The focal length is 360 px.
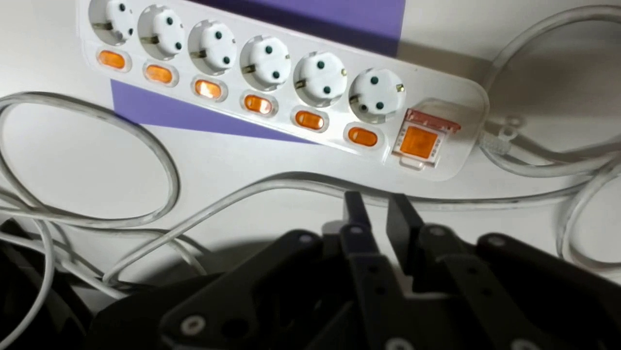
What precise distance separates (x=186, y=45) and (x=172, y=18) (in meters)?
0.032

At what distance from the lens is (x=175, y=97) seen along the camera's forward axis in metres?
0.290

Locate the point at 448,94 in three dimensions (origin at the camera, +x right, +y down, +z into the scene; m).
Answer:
(0.092, -0.055, 0.239)

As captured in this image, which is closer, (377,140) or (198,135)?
(377,140)

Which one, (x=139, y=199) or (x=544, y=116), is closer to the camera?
(x=544, y=116)

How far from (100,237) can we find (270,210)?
0.212m

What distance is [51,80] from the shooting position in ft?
1.139

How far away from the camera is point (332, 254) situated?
118 mm

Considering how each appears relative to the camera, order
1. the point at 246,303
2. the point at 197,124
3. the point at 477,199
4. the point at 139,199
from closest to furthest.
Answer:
the point at 246,303 → the point at 477,199 → the point at 197,124 → the point at 139,199

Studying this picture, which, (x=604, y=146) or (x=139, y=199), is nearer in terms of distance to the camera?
(x=604, y=146)

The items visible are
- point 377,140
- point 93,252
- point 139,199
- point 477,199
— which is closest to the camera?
point 377,140

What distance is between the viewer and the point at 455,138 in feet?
0.817

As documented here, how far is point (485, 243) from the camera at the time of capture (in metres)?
0.118

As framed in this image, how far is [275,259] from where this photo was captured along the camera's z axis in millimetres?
108

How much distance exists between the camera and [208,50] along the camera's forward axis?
0.928ft

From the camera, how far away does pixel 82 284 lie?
0.440 metres

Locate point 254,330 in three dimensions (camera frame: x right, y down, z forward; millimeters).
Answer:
(-14, 37, 85)

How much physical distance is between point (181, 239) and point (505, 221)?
1.040 ft

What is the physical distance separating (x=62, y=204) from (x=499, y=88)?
0.455 metres

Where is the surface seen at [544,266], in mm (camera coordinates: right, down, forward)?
(69, 27, 107)

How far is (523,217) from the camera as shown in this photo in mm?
300

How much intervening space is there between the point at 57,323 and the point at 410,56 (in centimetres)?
53.1

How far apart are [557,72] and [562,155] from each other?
6.4cm
